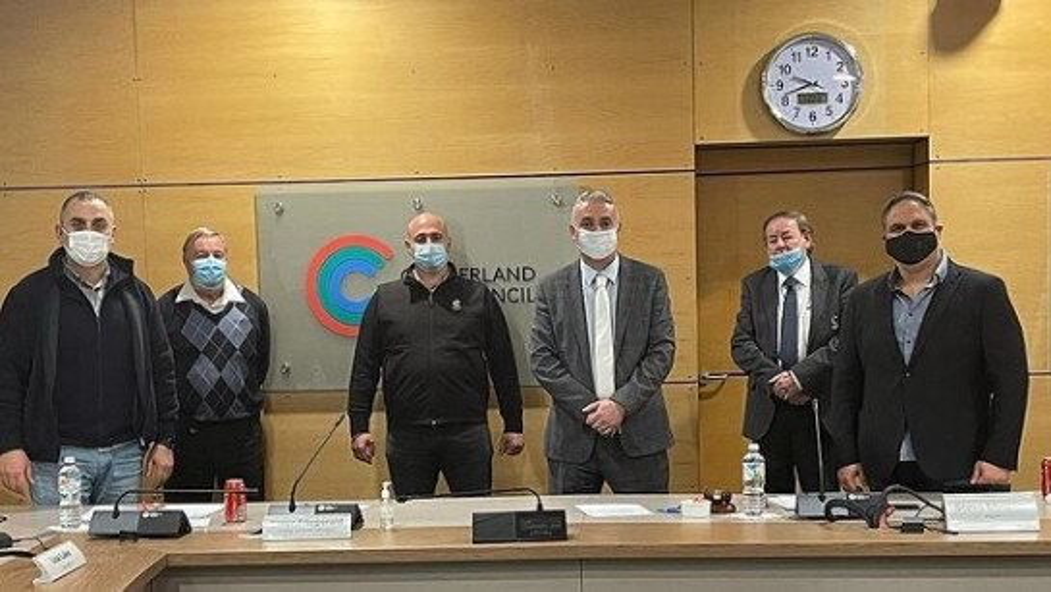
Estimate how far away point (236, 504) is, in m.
2.67
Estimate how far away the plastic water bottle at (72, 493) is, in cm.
268.4
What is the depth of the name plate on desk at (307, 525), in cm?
240.8
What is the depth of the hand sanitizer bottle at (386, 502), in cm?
258.8
